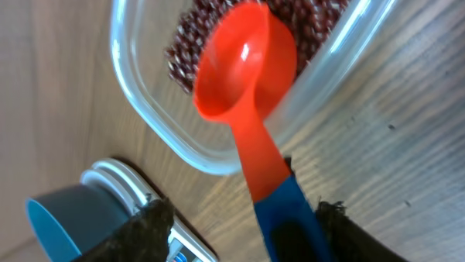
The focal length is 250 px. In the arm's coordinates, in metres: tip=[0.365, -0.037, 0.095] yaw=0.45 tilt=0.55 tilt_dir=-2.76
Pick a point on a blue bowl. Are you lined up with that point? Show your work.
Blue bowl: at (76, 215)
Where the gripper would land: (323, 122)
Gap right in the picture ≈ -0.219 m
Gap up in the picture ≈ -0.124 m
Picture right, in the arm's axes = (cos(yaw), sin(yaw)) = (cos(0.45), sin(0.45)) = (0.900, 0.435)
Picture up, in the arm's axes = (-sin(yaw), cos(yaw)) = (-0.435, 0.900)
Move = gap right * picture right + gap up * picture up = -0.219 * (0.900, 0.435) + (-0.124) * (-0.435, 0.900) = (-0.143, -0.207) m
Goal = tip + move = (0.365, -0.037) + (-0.143, -0.207) = (0.222, -0.244) m
Distance to move = sqrt((-0.143)^2 + (-0.207)^2) = 0.252 m
Lined up (within 0.02 m)? 0.252 >= 0.02, so no
